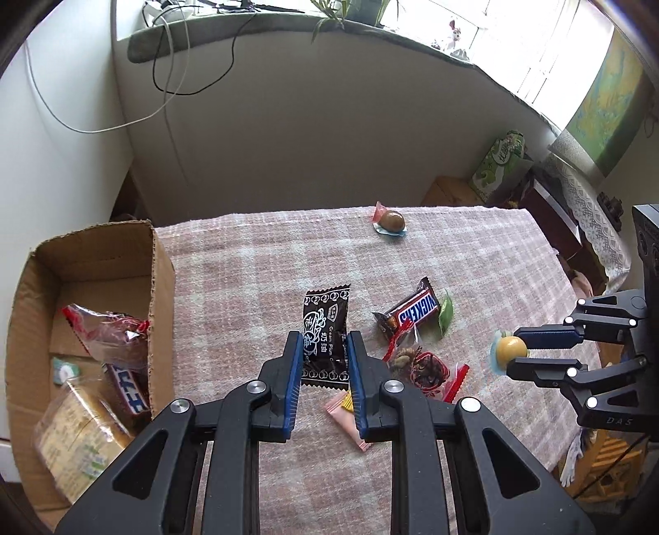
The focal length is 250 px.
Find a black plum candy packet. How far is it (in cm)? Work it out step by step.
Pixel: (326, 329)
Edges: (325, 386), (326, 288)
Span in pixels = √((326 - 325)² + (386 - 288)²) = 98 px
Physical span ≈ 4.9 cm
Depth = focal length × physical span / span in pixels = 250 × 4.9 / 98 = 12.5 cm
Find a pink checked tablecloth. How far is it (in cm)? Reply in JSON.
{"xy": [248, 288], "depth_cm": 20.9}
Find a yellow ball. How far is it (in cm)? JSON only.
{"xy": [511, 348], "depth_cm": 13.2}
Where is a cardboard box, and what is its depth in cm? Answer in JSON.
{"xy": [164, 280], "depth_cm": 16.1}
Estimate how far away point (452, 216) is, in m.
0.32
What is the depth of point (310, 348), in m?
0.12
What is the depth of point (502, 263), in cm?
29.5
